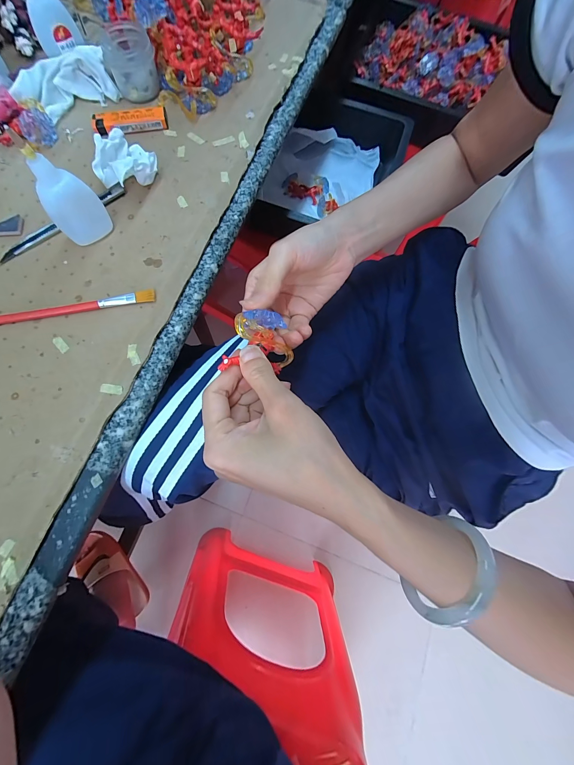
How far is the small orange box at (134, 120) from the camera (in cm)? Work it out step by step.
Endpoints: (92, 126), (166, 117)
True size ≈ 8.3 cm
Size in the image = √((166 − 92)² + (126 − 117)²) = 75 px
Focal length ≈ 290 px
Distance from the camera = focal length × true size ÷ size in the image = 290 × 8.3 ÷ 75 = 32.1 cm
